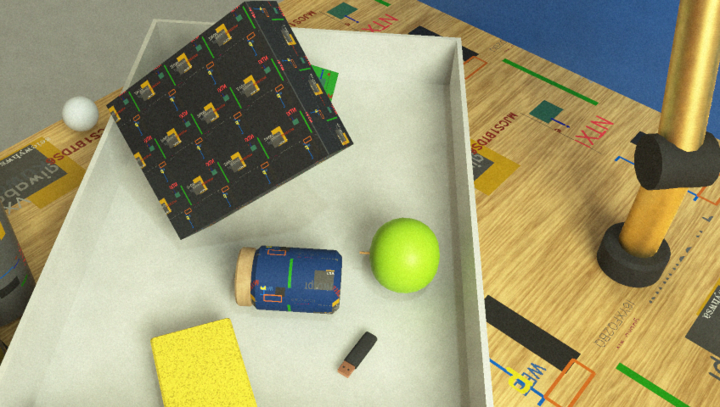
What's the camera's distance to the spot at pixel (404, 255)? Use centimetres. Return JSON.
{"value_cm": 71.7}
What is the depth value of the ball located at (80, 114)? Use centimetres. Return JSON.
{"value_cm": 89.8}
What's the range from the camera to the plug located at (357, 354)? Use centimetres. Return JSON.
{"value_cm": 70.4}
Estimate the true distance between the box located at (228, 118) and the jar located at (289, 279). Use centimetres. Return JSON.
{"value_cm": 16.3}
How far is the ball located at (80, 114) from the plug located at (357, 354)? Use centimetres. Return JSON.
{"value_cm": 45.8}
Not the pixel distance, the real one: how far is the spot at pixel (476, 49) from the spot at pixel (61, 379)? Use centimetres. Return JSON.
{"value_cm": 71.3}
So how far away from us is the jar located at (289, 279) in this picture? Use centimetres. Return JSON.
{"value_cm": 70.5}
